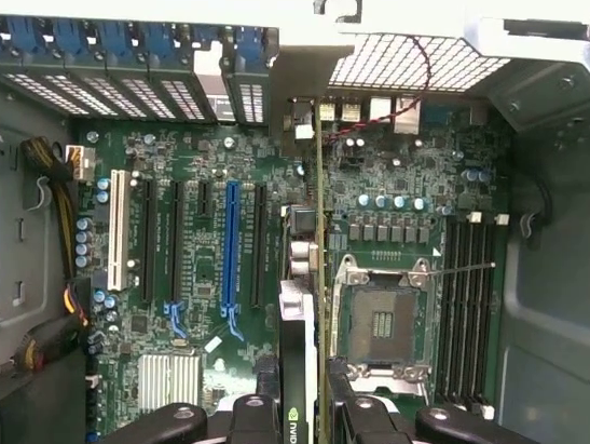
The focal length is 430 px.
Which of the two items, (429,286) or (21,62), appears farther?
(429,286)

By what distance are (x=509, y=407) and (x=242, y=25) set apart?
31.4 centimetres

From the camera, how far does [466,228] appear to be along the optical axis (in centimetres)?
32.1

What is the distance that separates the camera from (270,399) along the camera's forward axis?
112 mm

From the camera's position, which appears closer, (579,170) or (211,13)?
(211,13)

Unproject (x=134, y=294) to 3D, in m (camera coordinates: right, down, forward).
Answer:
(-0.120, 0.054, 0.309)

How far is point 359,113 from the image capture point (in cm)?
31.0

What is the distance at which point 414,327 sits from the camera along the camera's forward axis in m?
0.322

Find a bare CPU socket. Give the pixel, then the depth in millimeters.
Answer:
[381,326], 320 millimeters

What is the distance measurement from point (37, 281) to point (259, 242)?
0.152 m

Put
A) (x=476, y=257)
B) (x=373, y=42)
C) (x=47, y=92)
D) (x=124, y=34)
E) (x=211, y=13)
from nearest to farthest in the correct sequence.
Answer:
1. (x=211, y=13)
2. (x=124, y=34)
3. (x=373, y=42)
4. (x=47, y=92)
5. (x=476, y=257)

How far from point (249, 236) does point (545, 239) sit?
203 mm

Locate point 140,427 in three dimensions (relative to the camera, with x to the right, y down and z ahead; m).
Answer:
(-0.034, 0.045, 0.090)

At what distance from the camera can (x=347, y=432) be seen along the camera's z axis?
0.098 m

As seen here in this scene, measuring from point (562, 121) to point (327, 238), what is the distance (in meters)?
0.159

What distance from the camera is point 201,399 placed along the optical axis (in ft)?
1.019

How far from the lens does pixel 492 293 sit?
325 millimetres

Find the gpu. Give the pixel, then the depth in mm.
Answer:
(298, 344), 131 mm

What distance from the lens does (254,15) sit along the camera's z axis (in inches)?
6.52
